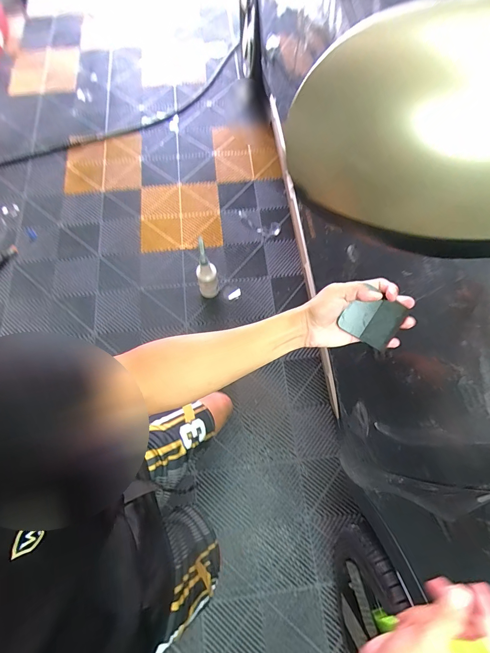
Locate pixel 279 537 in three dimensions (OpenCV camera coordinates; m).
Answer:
(0.128, 0.791, 1.193)

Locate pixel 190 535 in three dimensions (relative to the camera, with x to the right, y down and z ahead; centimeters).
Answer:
(-10.3, 39.7, 60.4)

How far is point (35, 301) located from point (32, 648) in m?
1.68

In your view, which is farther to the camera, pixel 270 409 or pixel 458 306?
pixel 270 409

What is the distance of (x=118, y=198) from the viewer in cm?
184.1

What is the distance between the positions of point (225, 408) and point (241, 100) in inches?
82.38

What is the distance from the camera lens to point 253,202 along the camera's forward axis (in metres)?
1.73

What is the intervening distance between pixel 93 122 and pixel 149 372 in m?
2.44

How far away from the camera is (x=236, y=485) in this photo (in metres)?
1.24

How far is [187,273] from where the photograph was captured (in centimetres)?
159.8

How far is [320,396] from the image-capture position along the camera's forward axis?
4.487ft

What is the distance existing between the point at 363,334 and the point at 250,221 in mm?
1455

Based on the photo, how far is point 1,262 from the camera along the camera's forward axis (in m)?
1.58

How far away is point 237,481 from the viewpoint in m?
1.25

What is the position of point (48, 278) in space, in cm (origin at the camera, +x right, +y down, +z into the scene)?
(-97.3, -23.5, 157.2)

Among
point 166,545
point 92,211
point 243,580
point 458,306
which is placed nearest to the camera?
point 458,306

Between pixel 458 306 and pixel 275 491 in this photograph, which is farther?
pixel 275 491

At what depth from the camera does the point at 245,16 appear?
1.81 metres

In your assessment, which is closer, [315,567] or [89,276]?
[315,567]

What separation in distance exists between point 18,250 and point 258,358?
1754 millimetres

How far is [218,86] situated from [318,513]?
2492mm

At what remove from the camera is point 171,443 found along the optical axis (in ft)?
1.81

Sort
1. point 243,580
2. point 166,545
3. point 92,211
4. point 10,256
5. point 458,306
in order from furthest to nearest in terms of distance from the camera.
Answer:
point 92,211, point 10,256, point 243,580, point 166,545, point 458,306
